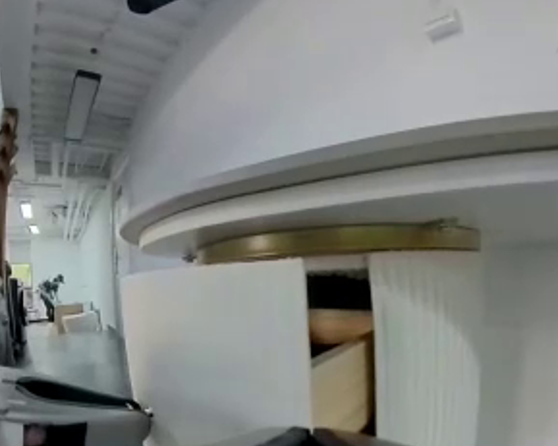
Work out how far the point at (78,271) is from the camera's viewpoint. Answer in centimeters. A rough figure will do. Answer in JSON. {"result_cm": 559}
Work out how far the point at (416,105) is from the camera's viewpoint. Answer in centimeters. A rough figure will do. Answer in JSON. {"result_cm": 71}
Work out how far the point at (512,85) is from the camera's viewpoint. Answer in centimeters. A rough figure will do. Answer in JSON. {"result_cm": 53}
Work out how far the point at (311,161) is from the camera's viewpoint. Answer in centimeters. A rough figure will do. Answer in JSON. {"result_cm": 16}
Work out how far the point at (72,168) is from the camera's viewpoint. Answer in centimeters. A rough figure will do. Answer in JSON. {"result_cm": 400}
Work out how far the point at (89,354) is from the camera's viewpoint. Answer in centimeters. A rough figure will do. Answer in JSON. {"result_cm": 253}
